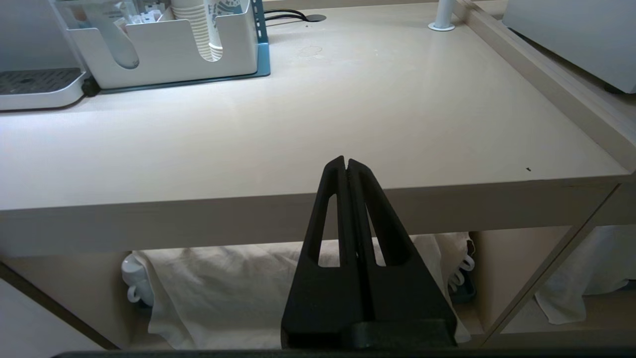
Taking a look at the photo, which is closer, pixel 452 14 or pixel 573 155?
pixel 573 155

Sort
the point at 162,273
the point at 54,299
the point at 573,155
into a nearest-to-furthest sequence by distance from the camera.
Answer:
the point at 573,155 < the point at 54,299 < the point at 162,273

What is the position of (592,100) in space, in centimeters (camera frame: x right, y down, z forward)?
(36.1, -11.0, 42.1)

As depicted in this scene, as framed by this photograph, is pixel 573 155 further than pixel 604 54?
No

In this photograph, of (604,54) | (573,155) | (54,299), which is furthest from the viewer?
(54,299)

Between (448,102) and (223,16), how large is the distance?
1.212ft

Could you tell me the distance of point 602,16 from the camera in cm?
47.2

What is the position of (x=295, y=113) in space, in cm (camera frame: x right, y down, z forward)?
(-3.3, -10.5, 47.9)

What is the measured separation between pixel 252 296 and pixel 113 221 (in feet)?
1.314

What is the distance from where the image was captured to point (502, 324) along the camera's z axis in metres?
0.677

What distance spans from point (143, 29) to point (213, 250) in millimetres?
428

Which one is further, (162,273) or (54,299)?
(162,273)

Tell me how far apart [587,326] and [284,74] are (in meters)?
0.852

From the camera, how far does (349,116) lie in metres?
0.468

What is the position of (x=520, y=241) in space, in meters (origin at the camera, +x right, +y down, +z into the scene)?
(0.355, 0.100, 0.563)

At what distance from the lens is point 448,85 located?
0.519m

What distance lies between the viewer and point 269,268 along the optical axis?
68.5 centimetres

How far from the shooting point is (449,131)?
43.0 cm

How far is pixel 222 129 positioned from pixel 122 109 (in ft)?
0.618

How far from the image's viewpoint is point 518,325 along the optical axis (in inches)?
28.65

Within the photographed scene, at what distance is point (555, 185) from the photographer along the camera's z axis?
0.366 m

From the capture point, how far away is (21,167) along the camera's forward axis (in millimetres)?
418

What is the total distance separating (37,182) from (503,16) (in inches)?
34.01
